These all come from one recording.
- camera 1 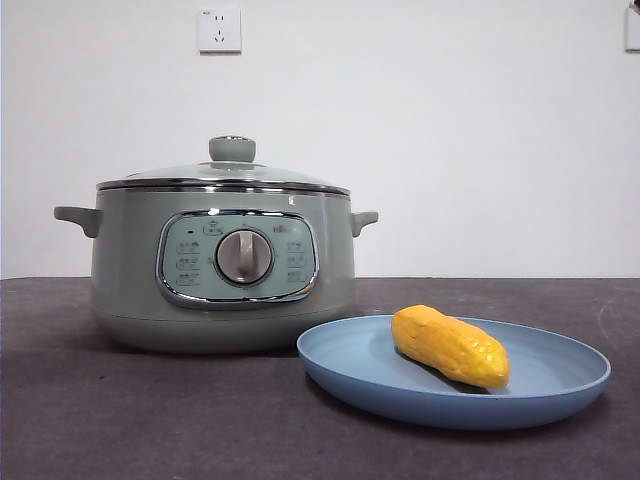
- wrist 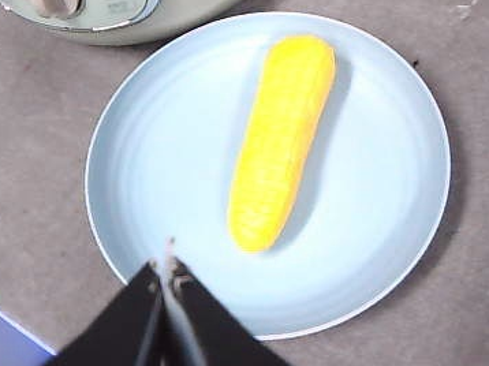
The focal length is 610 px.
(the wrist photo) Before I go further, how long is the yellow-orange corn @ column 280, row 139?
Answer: It comes to about 5 in.
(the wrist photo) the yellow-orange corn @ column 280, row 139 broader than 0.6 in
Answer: Yes.
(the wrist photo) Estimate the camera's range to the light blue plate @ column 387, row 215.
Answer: Close to 13 in.
